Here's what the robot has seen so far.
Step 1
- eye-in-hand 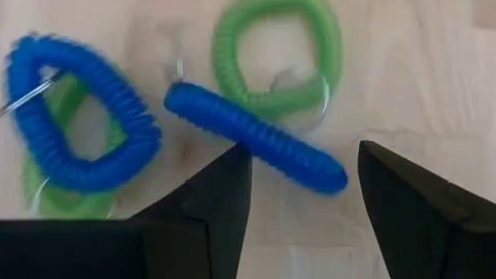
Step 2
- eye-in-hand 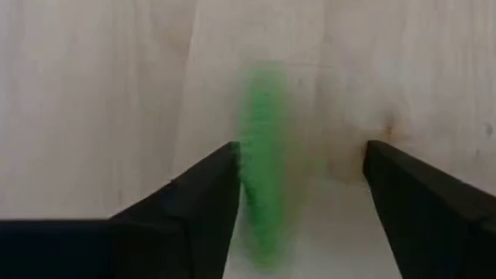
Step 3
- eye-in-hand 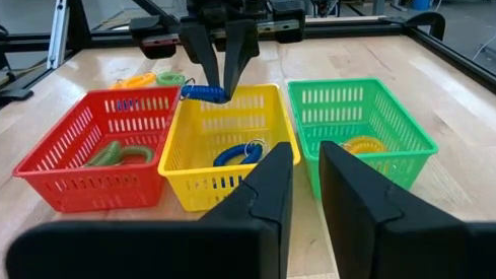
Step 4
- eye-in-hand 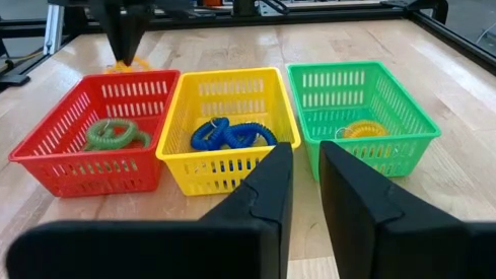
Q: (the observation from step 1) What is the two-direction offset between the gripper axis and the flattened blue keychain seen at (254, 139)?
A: 16 millimeters to the left, then 7 millimeters up.
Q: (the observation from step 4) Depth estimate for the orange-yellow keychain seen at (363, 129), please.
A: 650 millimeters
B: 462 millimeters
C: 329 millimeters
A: C
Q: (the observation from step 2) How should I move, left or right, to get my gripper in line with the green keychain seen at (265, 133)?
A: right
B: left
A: B
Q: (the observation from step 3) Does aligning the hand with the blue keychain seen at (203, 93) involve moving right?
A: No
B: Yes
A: A
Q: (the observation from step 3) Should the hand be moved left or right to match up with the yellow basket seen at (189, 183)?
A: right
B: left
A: B
